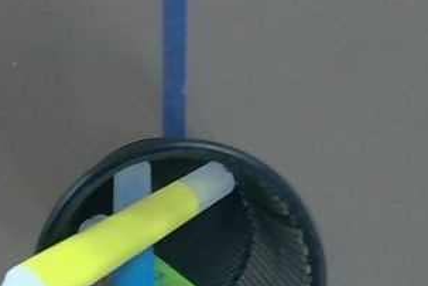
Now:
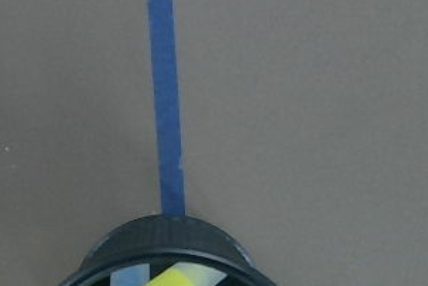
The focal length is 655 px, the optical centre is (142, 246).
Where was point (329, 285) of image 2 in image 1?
[316, 213]
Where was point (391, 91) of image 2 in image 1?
[385, 30]
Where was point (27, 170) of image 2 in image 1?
[34, 86]
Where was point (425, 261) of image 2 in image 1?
[405, 195]
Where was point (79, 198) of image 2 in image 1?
[84, 117]
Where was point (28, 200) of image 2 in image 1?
[34, 116]
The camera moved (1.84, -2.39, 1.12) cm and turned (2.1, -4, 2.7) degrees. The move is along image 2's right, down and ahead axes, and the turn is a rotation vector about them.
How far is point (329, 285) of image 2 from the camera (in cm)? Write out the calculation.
Same point in image 1: (316, 213)
Lens distortion: small
Corrected for the turn = (316, 213) rotated by (-2.1, 4, -2.7) degrees = (364, 227)
Shift in y = 227 − 285 = -58 px
Pixels from centre = 227 − 246 = -19 px
Depth = (focal length × move down − pixels from centre × move ahead) ÷ shift = (655 × (-2.39) − (-19) × 1.12) ÷ (-58) = (-1565.45 − (-21.28)) ÷ (-58) = -1544.17 ÷ (-58) = 26.6 cm
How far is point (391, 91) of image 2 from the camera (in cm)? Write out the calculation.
Same point in image 1: (385, 30)
Lens distortion: small
Corrected for the turn = (385, 30) rotated by (-2.1, 4, -2.7) degrees = (425, 38)
Shift in y = 38 − 91 = -53 px
Pixels from centre = 38 − 246 = -208 px
Depth = (focal length × move down − pixels from centre × move ahead) ÷ shift = (655 × (-2.39) − (-208) × 1.12) ÷ (-53) = (-1565.45 − (-232.96)) ÷ (-53) = -1332.49 ÷ (-53) = 25.1 cm
